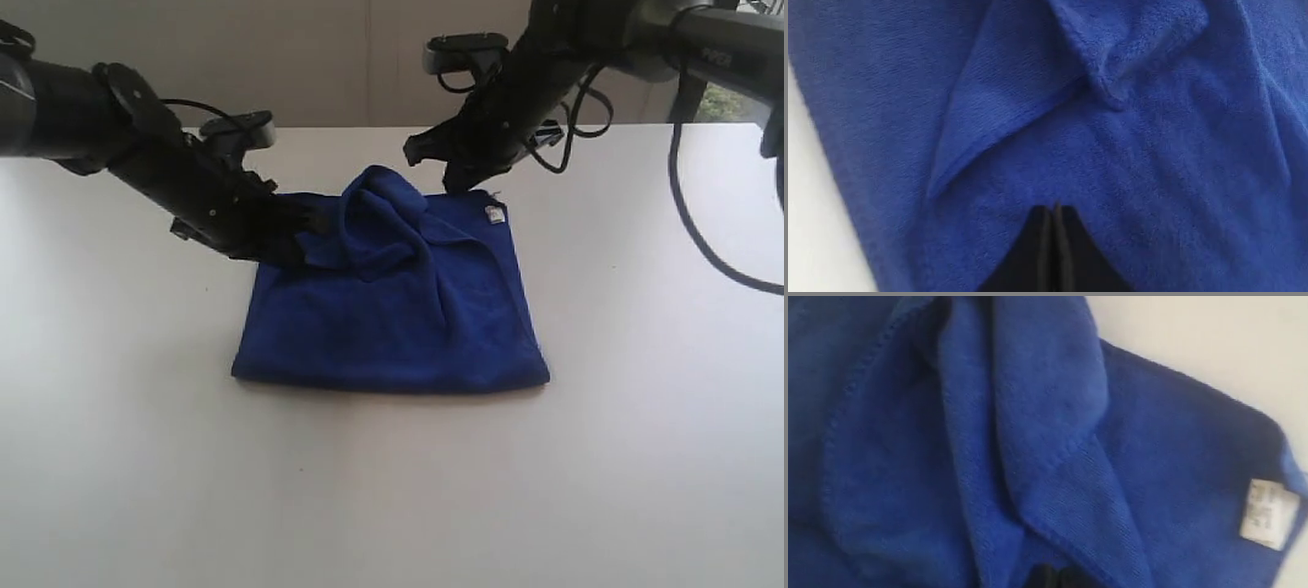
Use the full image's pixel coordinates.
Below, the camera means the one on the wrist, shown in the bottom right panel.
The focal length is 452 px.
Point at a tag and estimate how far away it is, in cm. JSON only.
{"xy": [1263, 515], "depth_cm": 19.6}
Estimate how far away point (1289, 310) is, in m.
0.21
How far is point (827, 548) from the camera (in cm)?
21.5
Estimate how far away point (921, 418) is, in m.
0.21
